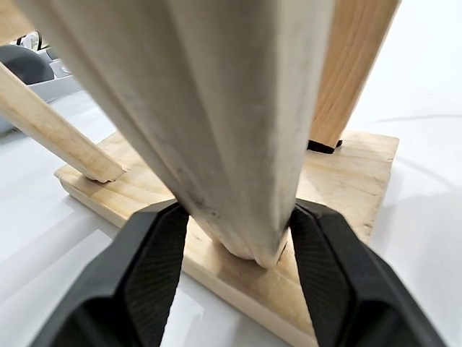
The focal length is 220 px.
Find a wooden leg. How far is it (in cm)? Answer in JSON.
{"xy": [23, 108], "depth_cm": 13.3}
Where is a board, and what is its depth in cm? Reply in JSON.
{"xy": [347, 181], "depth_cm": 13.8}
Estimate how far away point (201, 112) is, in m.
0.044
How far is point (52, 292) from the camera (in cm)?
13.8
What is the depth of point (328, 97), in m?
0.139
